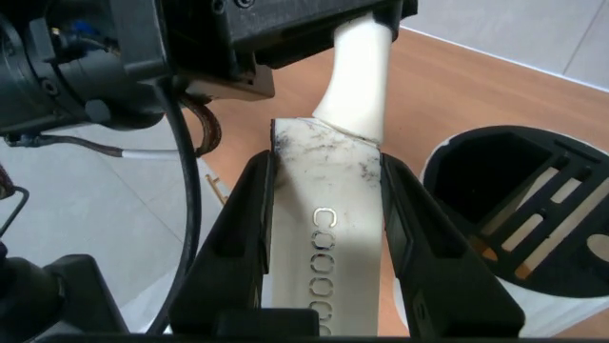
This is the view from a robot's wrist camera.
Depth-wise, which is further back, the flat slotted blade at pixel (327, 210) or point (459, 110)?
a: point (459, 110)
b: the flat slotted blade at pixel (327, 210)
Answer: a
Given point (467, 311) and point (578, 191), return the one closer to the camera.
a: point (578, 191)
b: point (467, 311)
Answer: b
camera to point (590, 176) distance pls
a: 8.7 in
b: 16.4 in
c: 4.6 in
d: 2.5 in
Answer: a
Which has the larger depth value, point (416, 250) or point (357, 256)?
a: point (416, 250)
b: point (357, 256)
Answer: b
